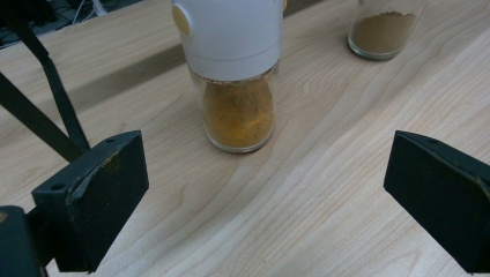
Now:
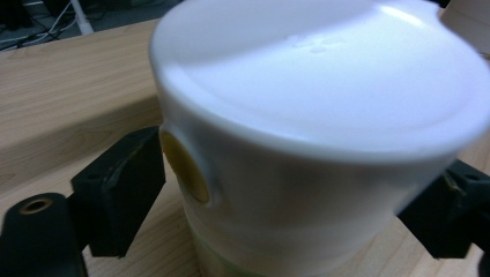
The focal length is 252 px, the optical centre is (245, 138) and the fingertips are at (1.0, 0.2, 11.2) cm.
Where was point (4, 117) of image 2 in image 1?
[73, 71]
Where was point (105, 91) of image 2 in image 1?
[135, 50]
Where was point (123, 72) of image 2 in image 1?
[146, 36]
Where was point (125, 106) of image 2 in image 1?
[150, 57]
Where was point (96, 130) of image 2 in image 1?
[133, 73]
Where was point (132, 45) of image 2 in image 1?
[151, 14]
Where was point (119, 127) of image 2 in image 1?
[148, 69]
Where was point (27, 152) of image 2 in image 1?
[93, 89]
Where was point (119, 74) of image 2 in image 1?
[143, 38]
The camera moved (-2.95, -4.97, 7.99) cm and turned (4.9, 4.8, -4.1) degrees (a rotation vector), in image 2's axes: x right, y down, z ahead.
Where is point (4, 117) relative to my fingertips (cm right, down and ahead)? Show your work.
Match in image 1: (73, 71)
Lens distortion: small
Without the rotation = (73, 71) rotated by (-4.9, -4.8, 4.1) degrees = (49, 77)
Disparity in x = 49 − 4 = 45 px
Pixels from centre = 49 − 245 = -196 px
Depth = (focal length × move right − pixels from centre × move ahead) / disparity = (252 × (-2.95) − (-196) × 7.99) / 45 = (-743.4 − (-1566.04)) / 45 = 822.64 / 45 = 18.3 cm
Right of the camera ≈ -17.7 cm
Down from the camera ≈ -1.6 cm
Offset = (right, down, depth) − fingertips = (-17.7, -1.6, 18.3) − (1.0, 0.2, 11.2) = (-18.7, -1.8, 7.1) cm
Between the fingers? no
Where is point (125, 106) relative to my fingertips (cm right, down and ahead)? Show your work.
Match in image 1: (150, 57)
Lens distortion: small
Without the rotation = (150, 57) rotated by (-4.9, -4.8, 4.1) degrees = (133, 70)
Disparity in y = 70 − 106 = -36 px
Pixels from centre = 70 − 138 = -68 px
Depth = (focal length × move down − pixels from centre × move ahead) / disparity = (252 × (-4.97) − (-68) × 7.99) / (-36) = (-1252.44 − (-543.32)) / (-36) = -709.12 / (-36) = 19.7 cm
Right of the camera = (x − centre x) × depth / focal length = (125 − 245) × 19.7 / 252 = -9.4 cm
Down from the camera = (y − centre y) × depth / focal length = (106 − 138) × 19.7 / 252 = -2.5 cm
Offset = (right, down, depth) − fingertips = (-9.4, -2.5, 19.7) − (1.0, 0.2, 11.2) = (-10.4, -2.7, 8.5) cm
Between the fingers? no
